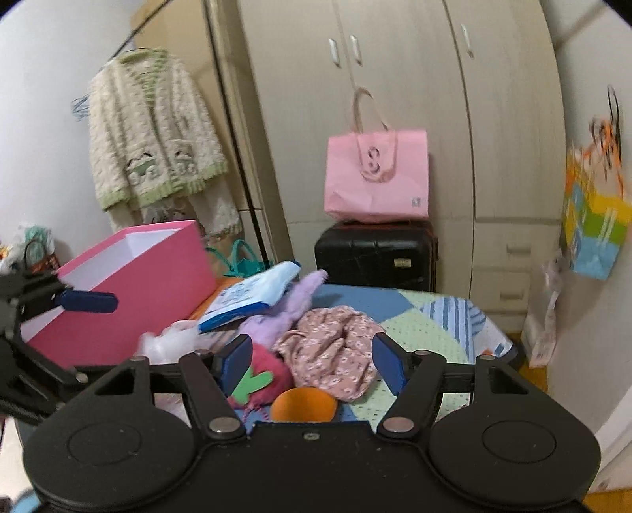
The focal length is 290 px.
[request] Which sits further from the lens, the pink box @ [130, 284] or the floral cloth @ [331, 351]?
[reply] pink box
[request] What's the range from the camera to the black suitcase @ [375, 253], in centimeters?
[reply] 81.3
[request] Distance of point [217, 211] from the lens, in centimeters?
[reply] 128.0
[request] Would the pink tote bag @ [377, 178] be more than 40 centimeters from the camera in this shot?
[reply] yes
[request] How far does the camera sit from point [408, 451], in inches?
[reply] 1.9
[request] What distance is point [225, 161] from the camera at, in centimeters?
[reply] 112.4
